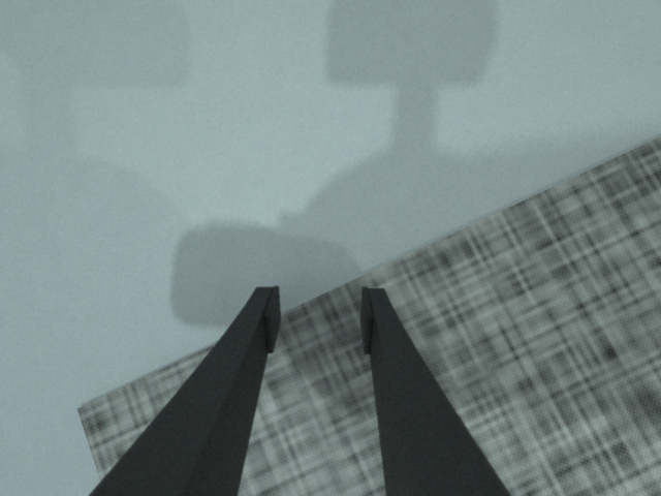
The surface at (x=70, y=181) lies at roughly 0.142 m from the camera.
The camera is separated from the surface at (x=345, y=80) by 0.142 m.
The z-distance from the camera to the surface at (x=35, y=163) is 0.144 m.
The image puts the surface at (x=608, y=90) at a depth of 0.135 m.
The distance between the lens and the surface at (x=202, y=33) is 0.148 m.
From the lens, the surface at (x=486, y=62) is about 0.140 m away.
The surface at (x=183, y=285) lies at roughly 0.134 m from the camera.
